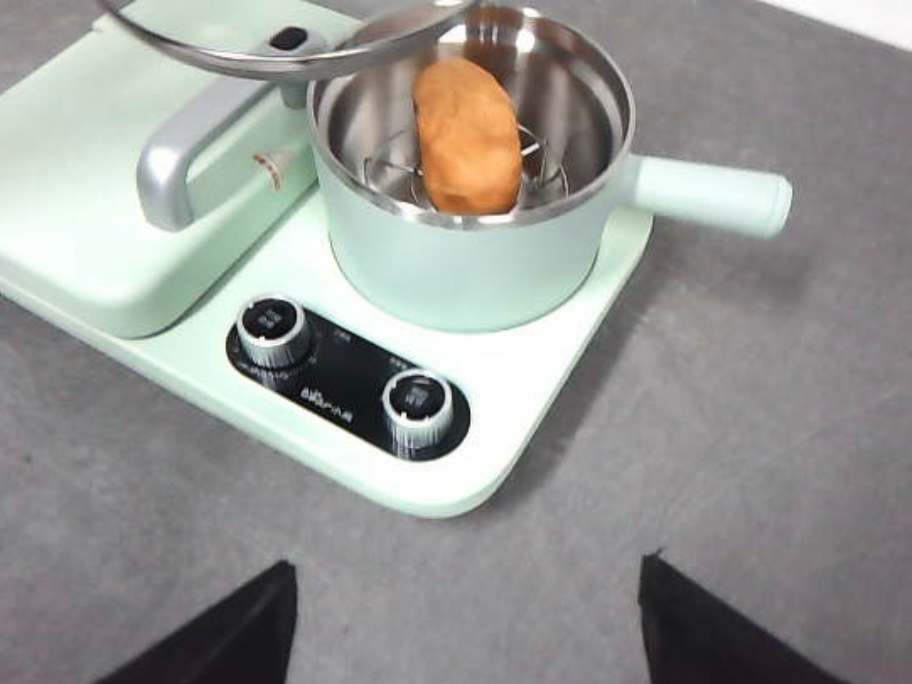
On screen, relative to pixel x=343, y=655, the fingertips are higher.
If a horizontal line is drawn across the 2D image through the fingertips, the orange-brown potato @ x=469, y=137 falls above it.
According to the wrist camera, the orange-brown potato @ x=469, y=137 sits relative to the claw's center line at 0.059 metres up.
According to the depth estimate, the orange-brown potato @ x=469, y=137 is 0.356 metres from the camera.
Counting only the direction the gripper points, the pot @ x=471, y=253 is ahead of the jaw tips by 0.242 metres.
